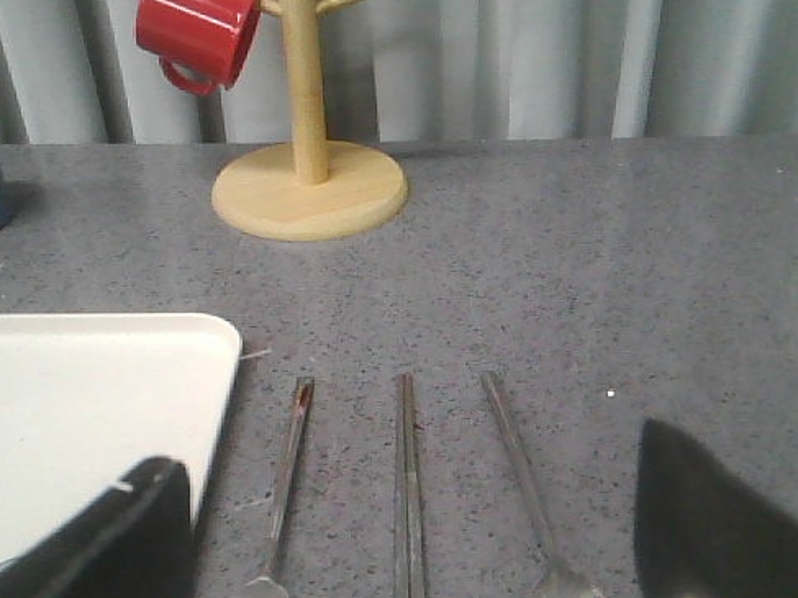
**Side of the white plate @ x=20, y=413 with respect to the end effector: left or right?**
left

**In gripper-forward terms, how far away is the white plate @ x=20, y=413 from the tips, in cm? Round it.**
27

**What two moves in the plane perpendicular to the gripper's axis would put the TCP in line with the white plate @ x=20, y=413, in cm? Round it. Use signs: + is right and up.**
-20, -14

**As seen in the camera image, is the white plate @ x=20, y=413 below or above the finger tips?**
above

